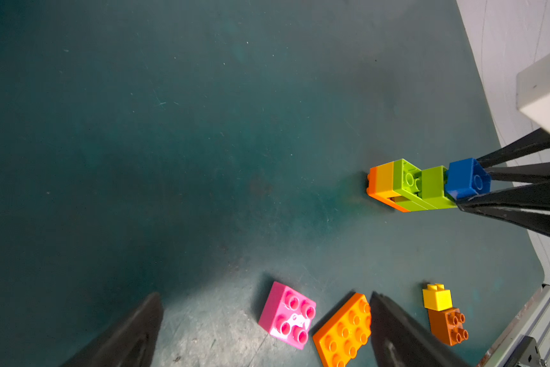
TCP approach distance the blue brick seen at (x=467, y=178) (meters)	0.102
side offset from the fingertips to the blue brick seen at (x=467, y=178) (meters)	0.170 right
